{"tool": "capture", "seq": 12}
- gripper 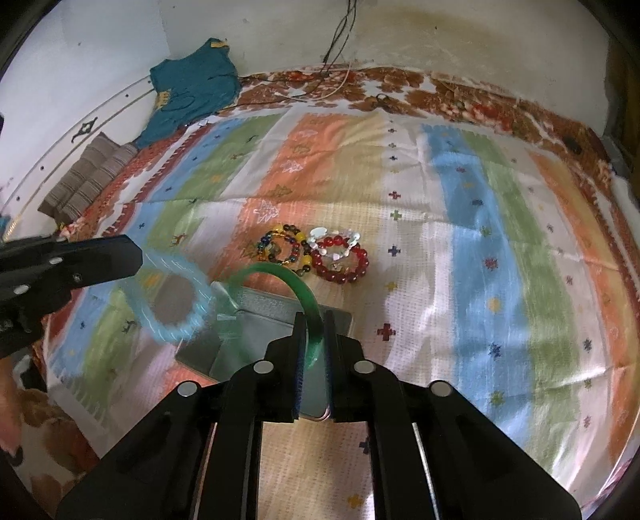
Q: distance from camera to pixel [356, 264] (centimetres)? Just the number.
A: 30.4
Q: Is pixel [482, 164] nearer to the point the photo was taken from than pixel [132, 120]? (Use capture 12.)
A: Yes.
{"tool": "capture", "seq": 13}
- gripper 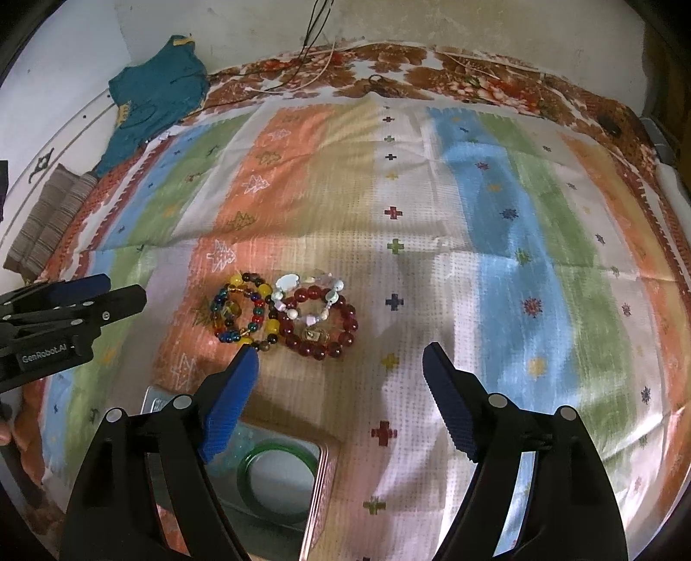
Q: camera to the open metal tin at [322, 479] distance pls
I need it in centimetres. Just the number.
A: 11.5
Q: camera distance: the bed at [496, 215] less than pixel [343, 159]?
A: Yes.
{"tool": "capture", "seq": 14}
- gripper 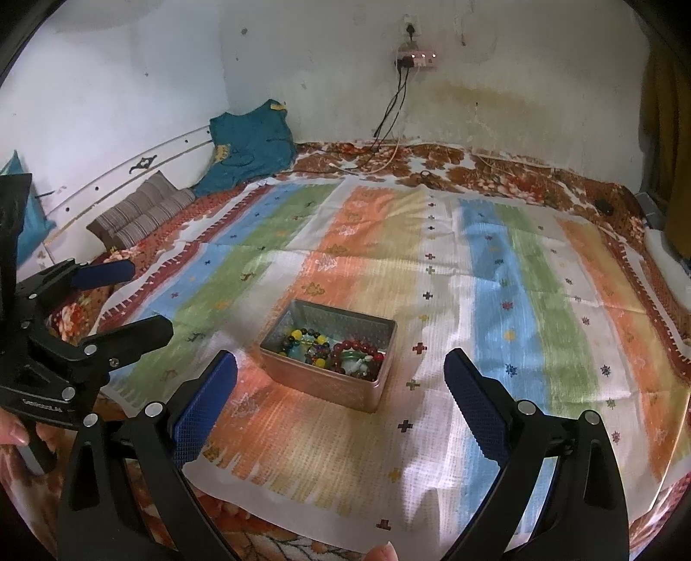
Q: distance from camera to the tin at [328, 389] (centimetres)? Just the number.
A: 27.4
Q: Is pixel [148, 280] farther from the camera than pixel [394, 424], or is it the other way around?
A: pixel [148, 280]
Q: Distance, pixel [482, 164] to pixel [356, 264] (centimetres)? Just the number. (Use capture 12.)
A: 38.7
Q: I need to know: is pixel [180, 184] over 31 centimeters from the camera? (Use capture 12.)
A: Yes.
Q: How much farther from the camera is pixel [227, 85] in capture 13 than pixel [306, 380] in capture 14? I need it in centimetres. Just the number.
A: 32.5
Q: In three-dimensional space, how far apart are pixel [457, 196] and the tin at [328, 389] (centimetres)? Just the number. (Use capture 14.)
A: 67.6
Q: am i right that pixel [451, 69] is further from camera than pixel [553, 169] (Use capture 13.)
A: Yes.
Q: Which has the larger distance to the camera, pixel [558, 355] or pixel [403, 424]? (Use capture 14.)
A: pixel [558, 355]
